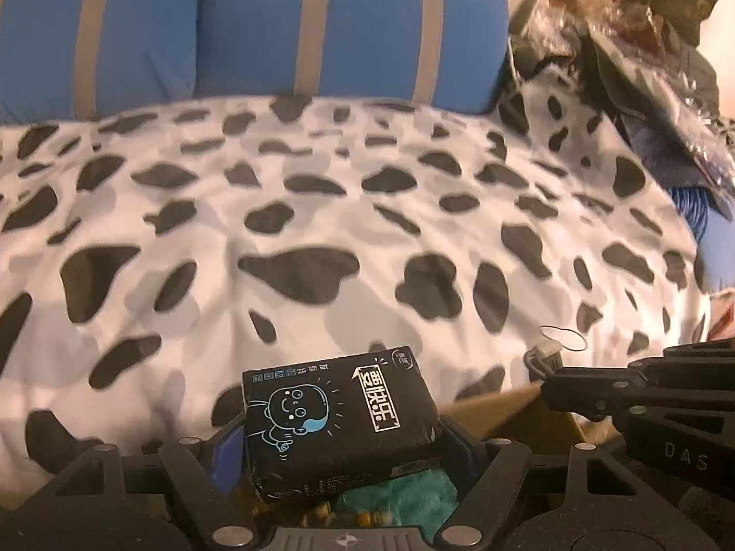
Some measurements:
[request] How far should the jaws open to grab the black tissue pack?
[reply] Roughly 6.7 centimetres.
[request] As seen in the photo, which lies farther from the camera: the cow-print bed cover or the black tissue pack?
[reply] The cow-print bed cover is deeper.
[request] What's the camera's distance to the teal fuzzy cloth?
[reply] Roughly 27.1 centimetres.
